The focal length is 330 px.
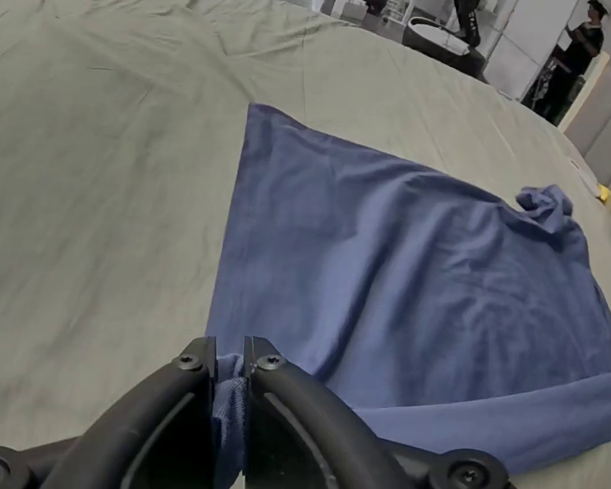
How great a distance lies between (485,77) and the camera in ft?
9.47

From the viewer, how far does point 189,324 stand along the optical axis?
0.669 feet

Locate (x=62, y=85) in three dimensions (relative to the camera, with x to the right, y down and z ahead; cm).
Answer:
(-28.0, -18.4, 27.9)

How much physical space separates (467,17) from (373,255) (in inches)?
113.15

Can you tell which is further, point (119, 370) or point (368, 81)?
point (368, 81)

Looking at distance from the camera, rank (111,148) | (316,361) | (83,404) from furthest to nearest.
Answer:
1. (111,148)
2. (316,361)
3. (83,404)

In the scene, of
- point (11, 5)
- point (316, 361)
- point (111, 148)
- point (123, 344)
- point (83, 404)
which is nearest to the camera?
point (83, 404)

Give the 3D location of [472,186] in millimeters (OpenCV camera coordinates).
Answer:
(235, -71, 424)

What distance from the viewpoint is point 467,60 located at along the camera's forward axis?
7.279 feet

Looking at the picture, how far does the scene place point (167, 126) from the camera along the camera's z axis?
30.0 centimetres

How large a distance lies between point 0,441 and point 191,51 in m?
0.51

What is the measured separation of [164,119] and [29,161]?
0.483 feet

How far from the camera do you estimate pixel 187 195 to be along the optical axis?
261 millimetres

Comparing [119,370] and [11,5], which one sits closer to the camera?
[119,370]

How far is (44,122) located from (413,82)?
678 mm

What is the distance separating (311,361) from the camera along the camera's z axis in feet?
0.73

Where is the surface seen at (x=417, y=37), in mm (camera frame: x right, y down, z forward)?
(999, -1602, 2245)

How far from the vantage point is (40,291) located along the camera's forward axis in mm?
169

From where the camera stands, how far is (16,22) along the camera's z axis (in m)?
0.33

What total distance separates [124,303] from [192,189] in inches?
4.65

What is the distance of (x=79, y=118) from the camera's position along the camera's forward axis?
262 millimetres

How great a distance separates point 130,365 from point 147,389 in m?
0.13

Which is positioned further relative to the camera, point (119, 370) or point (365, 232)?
point (365, 232)
